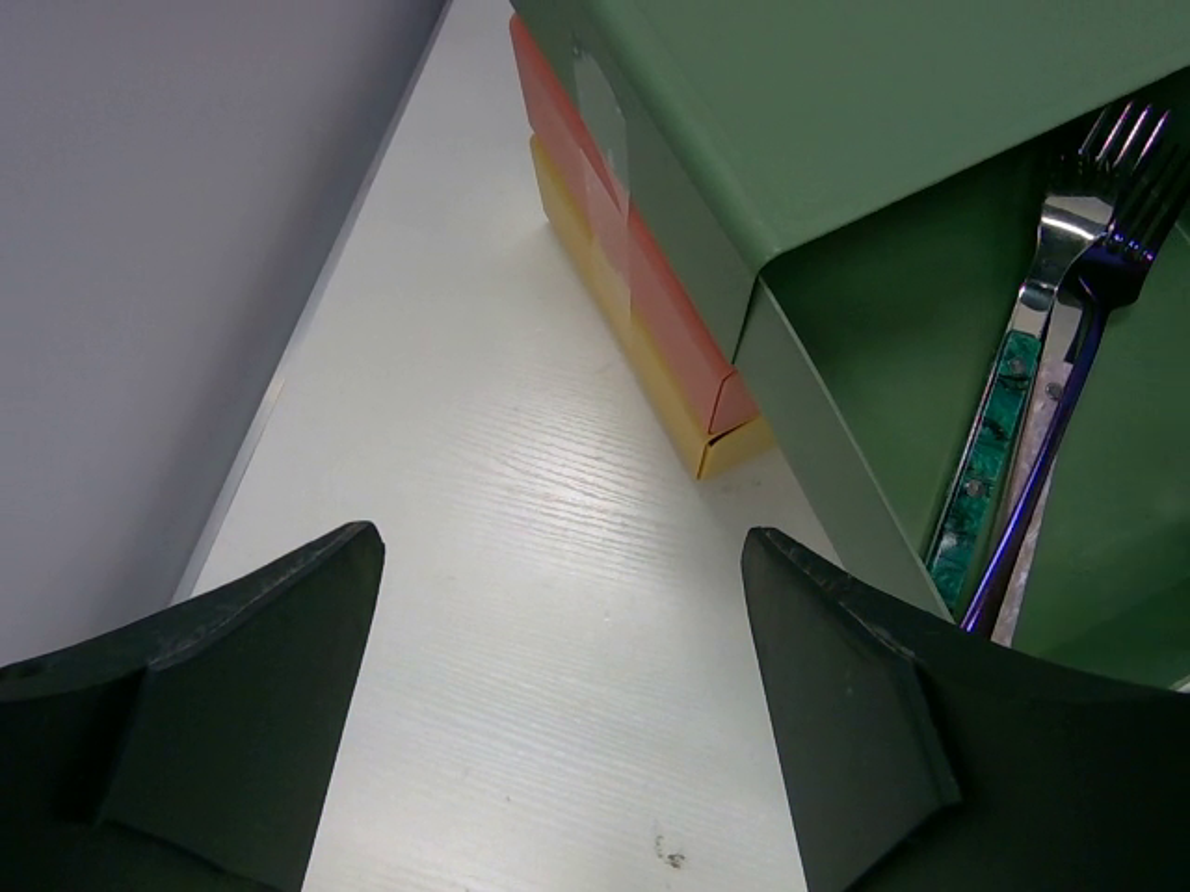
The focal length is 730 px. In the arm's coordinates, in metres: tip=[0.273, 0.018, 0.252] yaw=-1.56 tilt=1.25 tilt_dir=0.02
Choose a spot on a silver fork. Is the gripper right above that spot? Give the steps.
Silver fork: at (1045, 261)
Going straight down, the gripper lands at: (594, 659)
Error right in the image: about 0.162 m
Error up in the image: about 0.116 m
Image right, in the arm's axes = (cos(yaw), sin(yaw)) = (cos(-1.56), sin(-1.56)) = (0.011, -1.000)
Image up, in the arm's axes = (-sin(yaw), cos(yaw)) = (1.000, 0.011)
Move = error right * image right + error up * image up = 0.162 * (0.011, -1.000) + 0.116 * (1.000, 0.011) = (0.118, -0.161) m
Goal = tip + move = (0.273, 0.018) + (0.118, -0.161) = (0.391, -0.143) m
Distance to move = sqrt(0.118^2 + (-0.161)^2) = 0.200 m
Lined up (within 0.02 m)? 0.200 >= 0.02, so no
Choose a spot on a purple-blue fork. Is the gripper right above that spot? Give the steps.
Purple-blue fork: at (1097, 300)
Going straight down, the gripper lands at: (594, 659)
Error right in the image: about 0.180 m
Error up in the image: about 0.103 m
Image right, in the arm's axes = (cos(yaw), sin(yaw)) = (cos(-1.56), sin(-1.56)) = (0.011, -1.000)
Image up, in the arm's axes = (-sin(yaw), cos(yaw)) = (1.000, 0.011)
Move = error right * image right + error up * image up = 0.180 * (0.011, -1.000) + 0.103 * (1.000, 0.011) = (0.105, -0.179) m
Goal = tip + move = (0.273, 0.018) + (0.105, -0.179) = (0.378, -0.161) m
Distance to move = sqrt(0.105^2 + (-0.179)^2) = 0.208 m
Lined up (within 0.02 m)? 0.208 >= 0.02, so no
